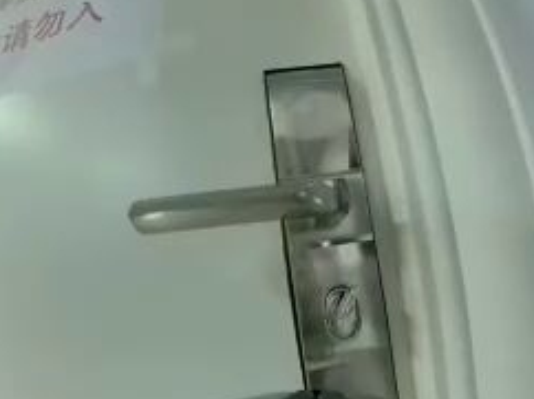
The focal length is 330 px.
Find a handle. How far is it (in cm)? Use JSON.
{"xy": [237, 206], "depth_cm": 18.8}
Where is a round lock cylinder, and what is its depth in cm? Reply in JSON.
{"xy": [343, 309], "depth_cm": 24.1}
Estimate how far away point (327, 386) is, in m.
0.236
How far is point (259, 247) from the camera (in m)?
0.255
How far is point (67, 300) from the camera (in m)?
0.239
